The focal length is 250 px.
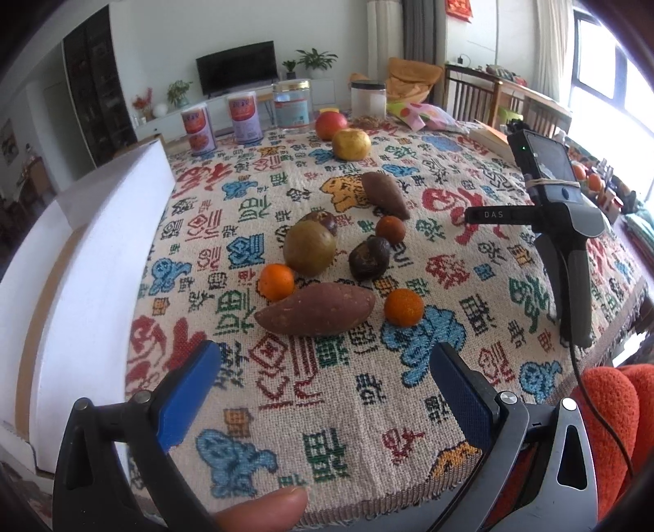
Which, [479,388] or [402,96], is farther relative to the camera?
[402,96]

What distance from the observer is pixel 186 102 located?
6.805 feet

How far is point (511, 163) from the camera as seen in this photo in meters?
0.422

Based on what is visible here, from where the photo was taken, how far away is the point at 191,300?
23.0cm

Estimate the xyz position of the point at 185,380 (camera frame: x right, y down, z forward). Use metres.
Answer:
(-0.051, 0.040, 0.076)

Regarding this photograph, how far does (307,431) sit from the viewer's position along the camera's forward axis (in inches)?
5.90

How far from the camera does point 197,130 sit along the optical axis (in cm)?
45.3

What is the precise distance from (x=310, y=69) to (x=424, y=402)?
3063 millimetres

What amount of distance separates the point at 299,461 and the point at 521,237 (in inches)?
14.09

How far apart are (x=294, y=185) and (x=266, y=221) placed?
0.282 ft

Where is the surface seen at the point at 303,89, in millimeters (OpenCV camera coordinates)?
(-46, -403, 457)

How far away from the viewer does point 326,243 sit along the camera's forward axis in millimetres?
218

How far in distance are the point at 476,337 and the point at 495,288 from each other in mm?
68

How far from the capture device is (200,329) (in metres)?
0.208

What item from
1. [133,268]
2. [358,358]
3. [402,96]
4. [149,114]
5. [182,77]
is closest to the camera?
[358,358]

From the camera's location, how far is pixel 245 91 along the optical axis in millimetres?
2161

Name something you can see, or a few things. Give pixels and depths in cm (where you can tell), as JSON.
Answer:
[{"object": "sweet potato", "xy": [315, 309], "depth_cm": 17.8}, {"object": "green fruit", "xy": [310, 246], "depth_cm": 21.5}, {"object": "white box", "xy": [82, 262]}, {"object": "patterned tablecloth", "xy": [470, 254], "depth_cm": 24.8}]

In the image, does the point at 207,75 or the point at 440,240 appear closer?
the point at 440,240
